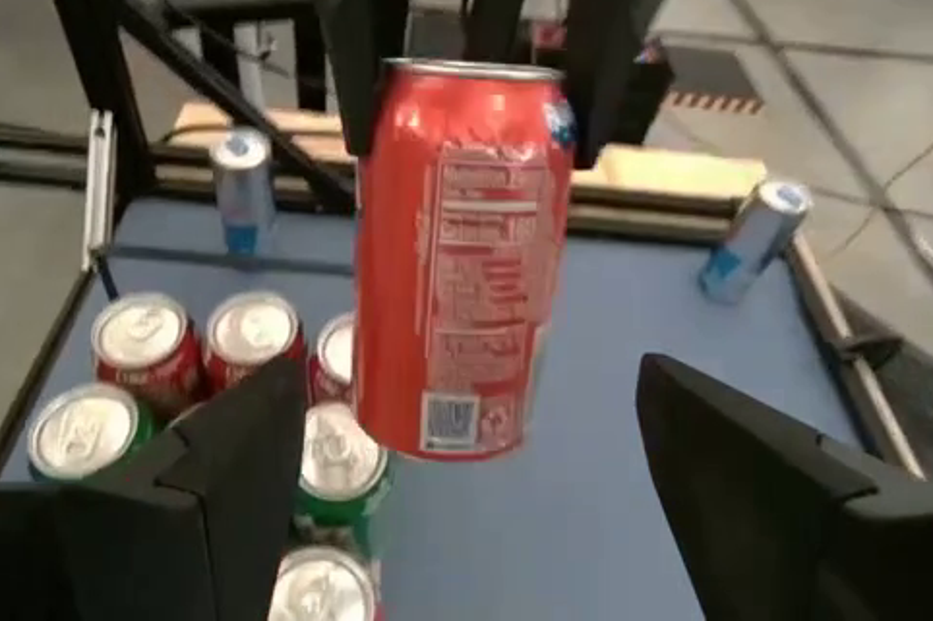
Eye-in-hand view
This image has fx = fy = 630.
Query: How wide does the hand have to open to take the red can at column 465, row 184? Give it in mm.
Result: 60 millimeters
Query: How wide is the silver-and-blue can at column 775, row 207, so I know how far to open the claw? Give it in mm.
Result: 49 millimeters
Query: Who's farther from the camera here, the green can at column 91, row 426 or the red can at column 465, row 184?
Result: the green can
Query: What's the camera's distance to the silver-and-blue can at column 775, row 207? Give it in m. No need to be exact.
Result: 0.58 meters
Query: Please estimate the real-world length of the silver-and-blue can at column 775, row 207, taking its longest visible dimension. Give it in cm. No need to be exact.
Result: 14 centimeters
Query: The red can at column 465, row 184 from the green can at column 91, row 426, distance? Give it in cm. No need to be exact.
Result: 27 centimeters
